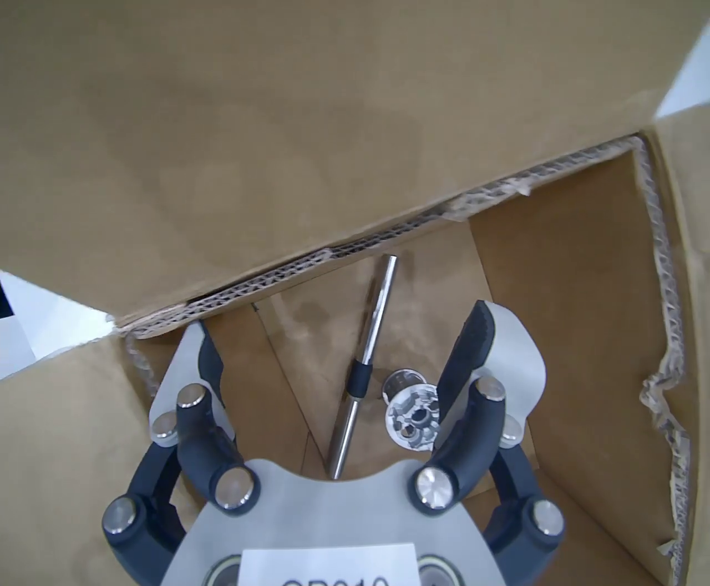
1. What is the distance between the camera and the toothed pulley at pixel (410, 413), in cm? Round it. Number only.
23
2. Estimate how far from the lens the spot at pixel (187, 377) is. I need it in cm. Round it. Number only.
9
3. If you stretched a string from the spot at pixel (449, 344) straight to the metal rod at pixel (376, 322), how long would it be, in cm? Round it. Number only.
8
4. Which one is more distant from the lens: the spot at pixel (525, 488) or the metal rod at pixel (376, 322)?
metal rod at pixel (376, 322)
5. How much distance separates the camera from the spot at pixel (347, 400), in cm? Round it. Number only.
26
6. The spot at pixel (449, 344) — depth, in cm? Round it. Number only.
27
